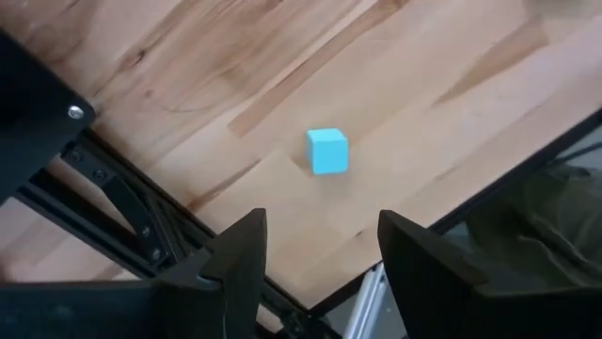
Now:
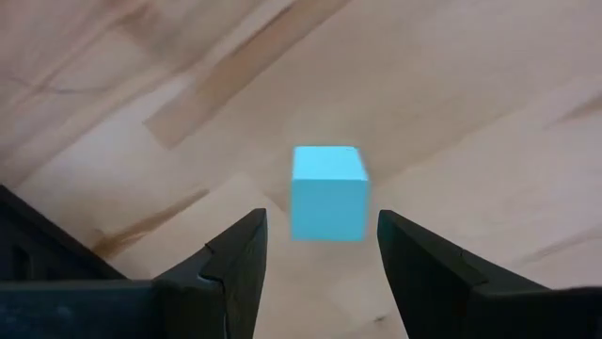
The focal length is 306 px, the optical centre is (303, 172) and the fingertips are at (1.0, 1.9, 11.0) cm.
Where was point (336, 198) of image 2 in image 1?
[334, 149]
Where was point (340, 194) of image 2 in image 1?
[336, 147]
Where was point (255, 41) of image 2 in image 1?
[288, 78]
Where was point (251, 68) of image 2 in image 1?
[286, 91]
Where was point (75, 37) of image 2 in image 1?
[197, 83]
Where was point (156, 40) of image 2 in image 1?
[239, 81]
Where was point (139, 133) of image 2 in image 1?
[223, 131]
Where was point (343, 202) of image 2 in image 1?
[338, 151]
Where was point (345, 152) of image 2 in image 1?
[334, 129]
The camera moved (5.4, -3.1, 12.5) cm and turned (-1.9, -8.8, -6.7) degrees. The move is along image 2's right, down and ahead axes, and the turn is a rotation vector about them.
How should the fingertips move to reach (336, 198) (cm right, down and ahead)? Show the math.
In image 1: (334, 149)
Lens distortion: small
Without the rotation = (334, 149) rotated by (1.9, 8.8, 6.7) degrees = (386, 145)
Shift in y = 145 - 198 = -53 px
Pixels from centre = 145 - 172 = -27 px
Depth = (focal length * move down - pixels from centre * move ahead) / shift = (306 * (-3.1) - (-27) * 12.5) / (-53) = (-948.6 - (-337.5)) / (-53) = -611.1 / (-53) = 11.5 cm
Right of the camera = (x - centre x) * depth / focal length = (336 - 303) * 11.5 / 306 = 1.2 cm
Down from the camera = (y - centre y) * depth / focal length = (198 - 172) * 11.5 / 306 = 1.0 cm
Offset = (right, down, depth) - fingertips = (1.2, 1.0, 11.5) - (1.0, 1.9, 11.0) = (0.2, -0.9, 0.5) cm
Between the fingers? maybe
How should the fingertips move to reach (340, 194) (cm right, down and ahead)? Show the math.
In image 1: (336, 147)
Lens distortion: small
Without the rotation = (336, 147) rotated by (1.9, 8.8, 6.7) degrees = (388, 143)
Shift in y = 143 - 194 = -51 px
Pixels from centre = 143 - 172 = -29 px
Depth = (focal length * move down - pixels from centre * move ahead) / shift = (306 * (-3.1) - (-29) * 12.5) / (-51) = (-948.6 - (-362.5)) / (-51) = -586.1 / (-51) = 11.5 cm
Right of the camera = (x - centre x) * depth / focal length = (340 - 303) * 11.5 / 306 = 1.4 cm
Down from the camera = (y - centre y) * depth / focal length = (194 - 172) * 11.5 / 306 = 0.8 cm
Offset = (right, down, depth) - fingertips = (1.4, 0.8, 11.5) - (1.0, 1.9, 11.0) = (0.4, -1.1, 0.5) cm
Between the fingers? maybe
